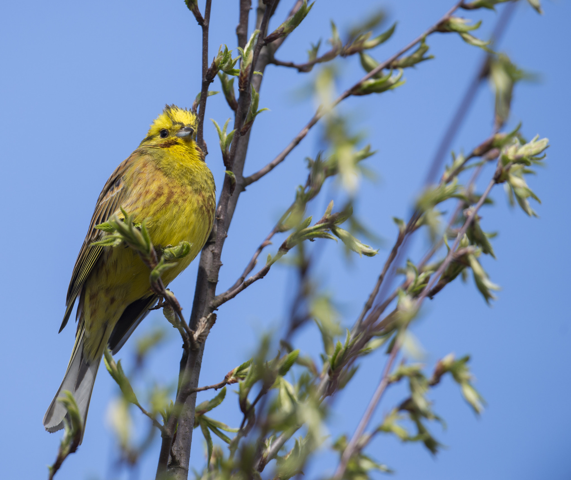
the surface at [169, 204] to the yellow bird at pixel [121, 270] dist: 36 millimeters
greater camera distance (the yellow bird at pixel [121, 270], the surface at [478, 240]): The yellow bird at pixel [121, 270]
the surface at [130, 264] distance from lens: 372 millimeters
